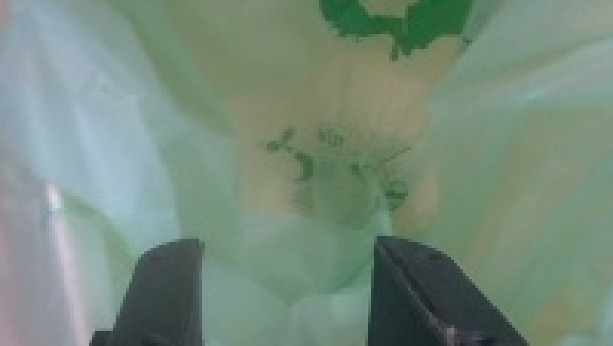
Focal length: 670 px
Can you tell me whether point (571, 142) or point (26, 13) is closer to the camera? -> point (26, 13)
Next, the distance between point (347, 41) and point (4, 87). -> approx. 0.139 m
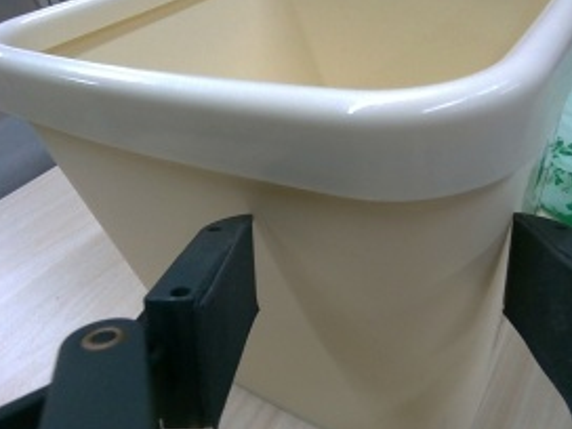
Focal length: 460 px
Can you tell me whether point (276, 236) or point (207, 59) is closer to the camera? -> point (276, 236)
Next, the distance between point (276, 236) and point (213, 207). -> approx. 0.020 m
